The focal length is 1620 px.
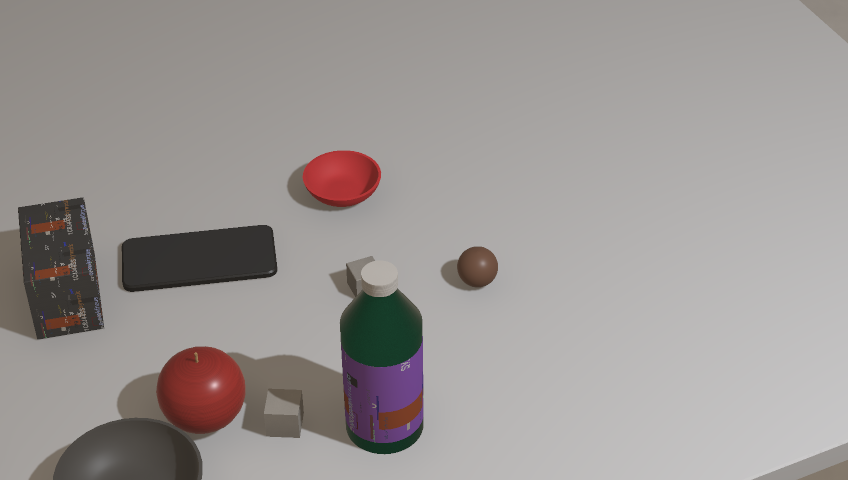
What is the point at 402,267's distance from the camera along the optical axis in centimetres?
159.3

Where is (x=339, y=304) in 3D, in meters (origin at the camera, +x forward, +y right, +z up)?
(1.555, -0.081, -0.062)

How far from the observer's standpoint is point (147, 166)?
1712 mm

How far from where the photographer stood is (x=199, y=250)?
63.05 inches

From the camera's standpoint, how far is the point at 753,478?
1395 millimetres

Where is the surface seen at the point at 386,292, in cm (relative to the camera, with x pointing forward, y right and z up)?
(131.3, -3.0, -4.3)

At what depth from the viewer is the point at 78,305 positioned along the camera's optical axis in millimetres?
1505

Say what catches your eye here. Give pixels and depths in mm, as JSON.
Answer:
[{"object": "phone", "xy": [198, 258], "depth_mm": 1593}, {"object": "bottle", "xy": [382, 364], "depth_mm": 1339}]

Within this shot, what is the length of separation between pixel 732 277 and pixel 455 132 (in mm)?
353

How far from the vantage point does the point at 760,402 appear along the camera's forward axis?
145.7cm

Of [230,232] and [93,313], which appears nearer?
[93,313]

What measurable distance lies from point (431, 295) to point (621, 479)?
0.923ft

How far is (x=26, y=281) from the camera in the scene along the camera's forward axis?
147.3 cm

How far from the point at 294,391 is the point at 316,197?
0.275 m

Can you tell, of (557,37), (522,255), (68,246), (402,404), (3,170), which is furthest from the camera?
(557,37)

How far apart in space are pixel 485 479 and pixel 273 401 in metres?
0.198

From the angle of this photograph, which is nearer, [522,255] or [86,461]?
[86,461]

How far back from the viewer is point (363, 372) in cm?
135.0
